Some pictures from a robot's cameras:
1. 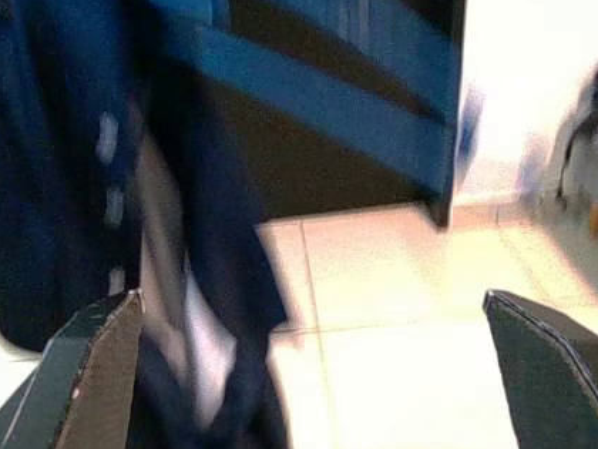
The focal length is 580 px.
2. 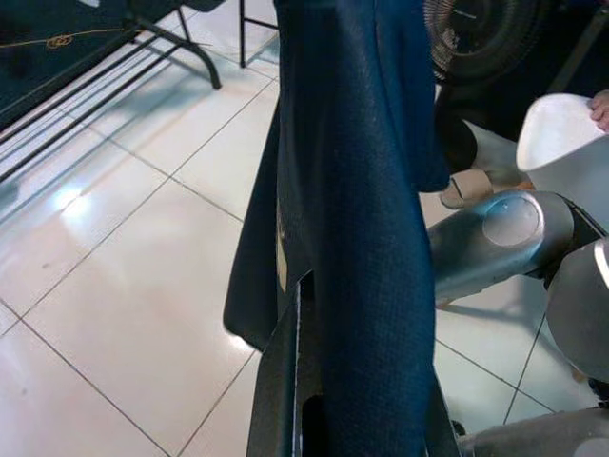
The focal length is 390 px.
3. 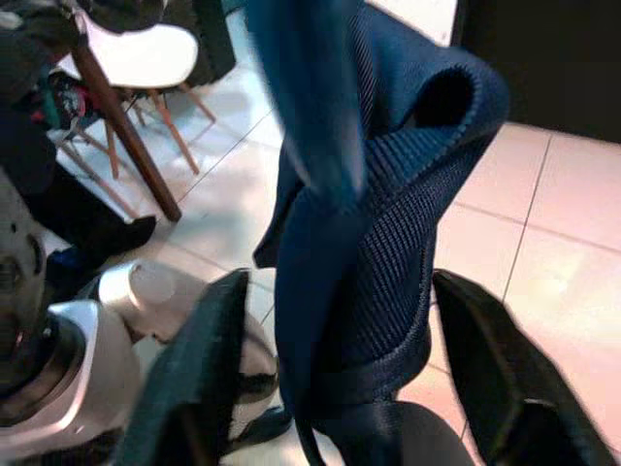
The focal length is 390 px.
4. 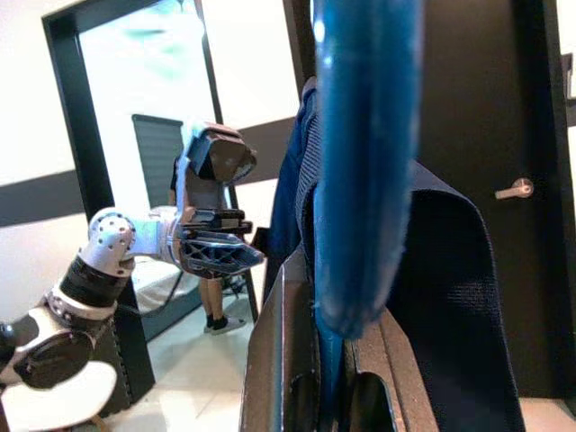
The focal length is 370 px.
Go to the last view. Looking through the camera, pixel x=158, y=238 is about 34.9 centimetres away.
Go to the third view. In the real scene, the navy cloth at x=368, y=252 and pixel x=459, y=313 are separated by 2.8 centimetres, point to point.
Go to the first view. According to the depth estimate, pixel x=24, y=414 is 7.3 centimetres from the camera.
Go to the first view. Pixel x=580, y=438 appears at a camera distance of 8.2 centimetres.
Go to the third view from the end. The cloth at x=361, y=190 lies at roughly 7.0 centimetres from the camera.
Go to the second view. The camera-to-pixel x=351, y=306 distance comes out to 6.8 centimetres.
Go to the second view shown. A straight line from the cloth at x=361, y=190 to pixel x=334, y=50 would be 3.1 centimetres long.
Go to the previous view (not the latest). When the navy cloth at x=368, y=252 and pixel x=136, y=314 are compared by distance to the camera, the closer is the navy cloth at x=368, y=252.
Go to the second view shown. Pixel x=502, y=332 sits 95.1 centimetres from the camera.
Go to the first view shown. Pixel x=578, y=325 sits 9.3 centimetres from the camera.
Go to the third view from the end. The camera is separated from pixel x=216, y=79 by 146.9 centimetres.
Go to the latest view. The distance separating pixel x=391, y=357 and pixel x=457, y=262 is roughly 4.5 centimetres.
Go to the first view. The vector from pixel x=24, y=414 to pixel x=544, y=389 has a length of 7.6 centimetres.
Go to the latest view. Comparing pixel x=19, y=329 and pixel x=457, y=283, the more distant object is pixel x=19, y=329.
